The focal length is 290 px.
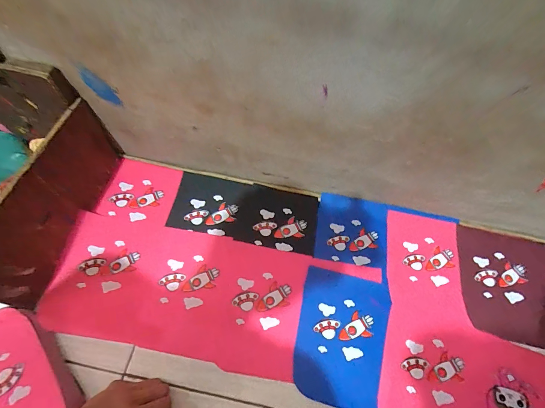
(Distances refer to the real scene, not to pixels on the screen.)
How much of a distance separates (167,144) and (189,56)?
258 millimetres

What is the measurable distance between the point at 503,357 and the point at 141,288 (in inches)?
25.95

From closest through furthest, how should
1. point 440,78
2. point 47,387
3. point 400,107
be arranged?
1. point 440,78
2. point 400,107
3. point 47,387

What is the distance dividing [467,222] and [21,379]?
2.839ft

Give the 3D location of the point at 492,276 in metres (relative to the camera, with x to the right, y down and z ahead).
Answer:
(0.439, 0.145, 0.583)

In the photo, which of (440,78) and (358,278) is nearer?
(440,78)

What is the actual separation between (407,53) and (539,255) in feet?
1.822

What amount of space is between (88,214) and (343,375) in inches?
22.89

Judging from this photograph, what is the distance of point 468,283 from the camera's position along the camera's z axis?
0.575 m

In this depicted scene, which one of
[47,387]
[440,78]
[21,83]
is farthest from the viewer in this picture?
[21,83]

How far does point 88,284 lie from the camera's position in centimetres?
54.9

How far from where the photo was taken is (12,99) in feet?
1.819

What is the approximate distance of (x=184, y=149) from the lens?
646mm

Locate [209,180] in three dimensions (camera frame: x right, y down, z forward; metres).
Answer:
(-0.144, -0.055, 0.668)

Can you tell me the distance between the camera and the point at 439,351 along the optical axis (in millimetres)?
509

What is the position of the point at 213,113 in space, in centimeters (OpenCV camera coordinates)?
(-10.4, -15.9, 50.8)

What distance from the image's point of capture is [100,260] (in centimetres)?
57.2

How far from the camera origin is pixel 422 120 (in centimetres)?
41.7

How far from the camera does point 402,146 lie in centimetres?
47.2

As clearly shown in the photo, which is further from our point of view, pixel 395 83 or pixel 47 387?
pixel 47 387

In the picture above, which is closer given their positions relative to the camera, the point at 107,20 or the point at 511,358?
the point at 107,20

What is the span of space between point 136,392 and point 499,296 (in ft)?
2.172

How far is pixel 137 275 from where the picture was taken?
0.560m
